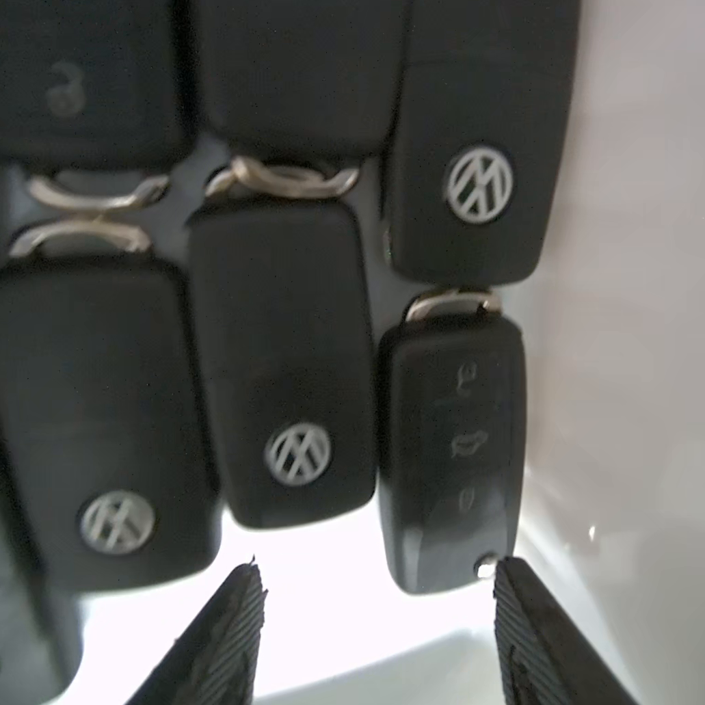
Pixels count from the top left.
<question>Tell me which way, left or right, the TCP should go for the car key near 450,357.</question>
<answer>Hmm, right.</answer>
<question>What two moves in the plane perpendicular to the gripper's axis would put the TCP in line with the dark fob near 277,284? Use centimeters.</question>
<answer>It's 1.8cm to the left and 5.9cm up.</answer>
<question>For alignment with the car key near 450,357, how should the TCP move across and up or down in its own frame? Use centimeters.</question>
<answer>Move 1.4cm to the right and 4.3cm up.</answer>
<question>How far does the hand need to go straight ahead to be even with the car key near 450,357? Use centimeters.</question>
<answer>1.7cm more.</answer>
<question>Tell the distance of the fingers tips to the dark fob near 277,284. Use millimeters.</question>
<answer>Close to 63mm.</answer>
